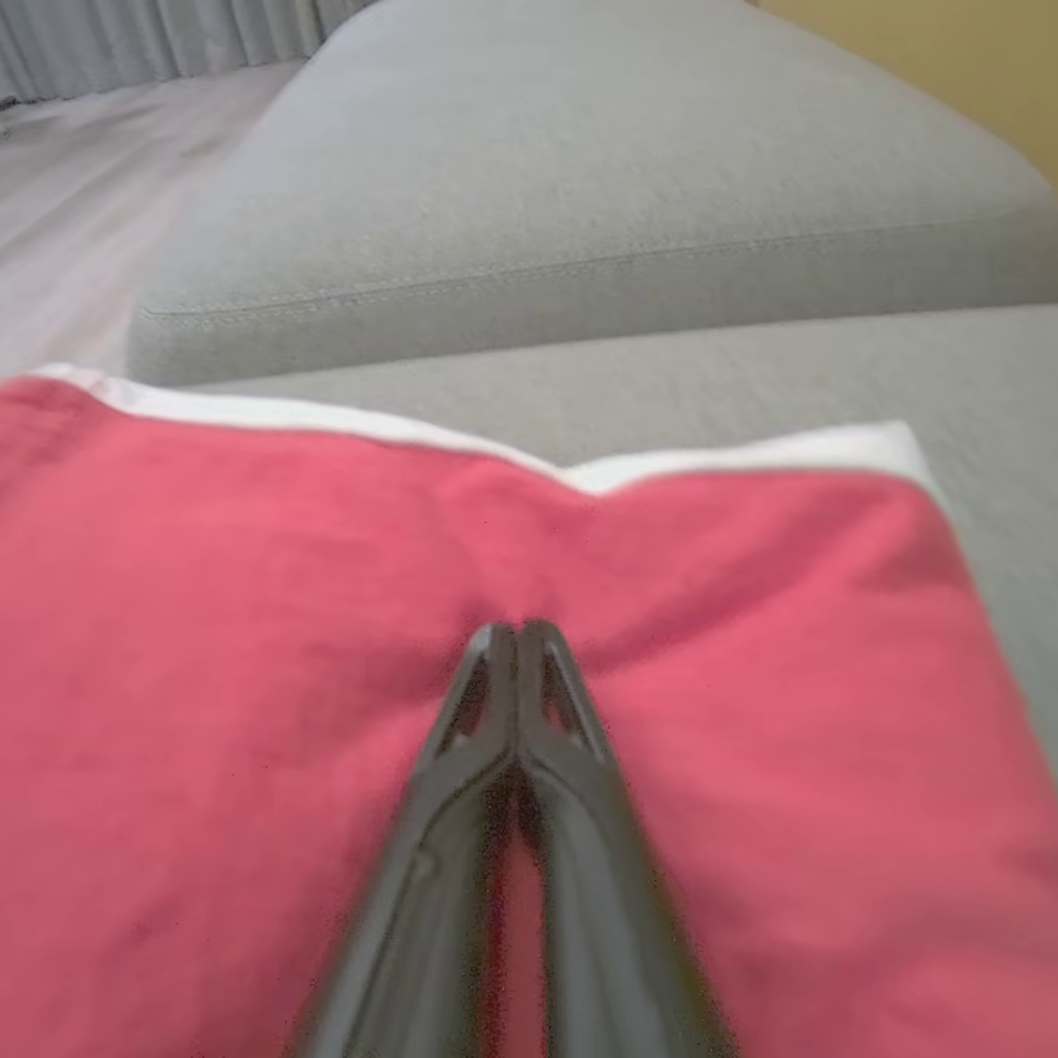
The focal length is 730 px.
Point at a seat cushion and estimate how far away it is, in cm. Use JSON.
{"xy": [537, 171], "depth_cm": 40.4}
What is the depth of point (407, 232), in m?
0.390
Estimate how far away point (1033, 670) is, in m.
0.115
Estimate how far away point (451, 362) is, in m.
0.230
